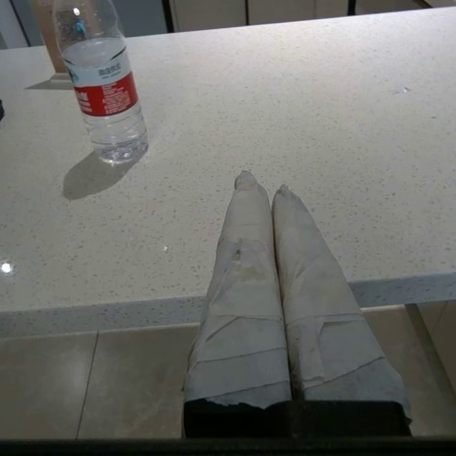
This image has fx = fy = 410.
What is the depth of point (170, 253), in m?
0.363
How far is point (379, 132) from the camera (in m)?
0.470
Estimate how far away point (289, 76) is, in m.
0.586
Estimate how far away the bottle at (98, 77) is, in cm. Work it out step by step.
True size ≈ 6.0 cm
Opposite edges: (73, 86), (131, 68)
Size in the image = √((131 - 73)² + (86 - 68)²) = 61 px
Distance = focal length × true size / size in the image = 410 × 6.0 / 61 = 40.3 cm
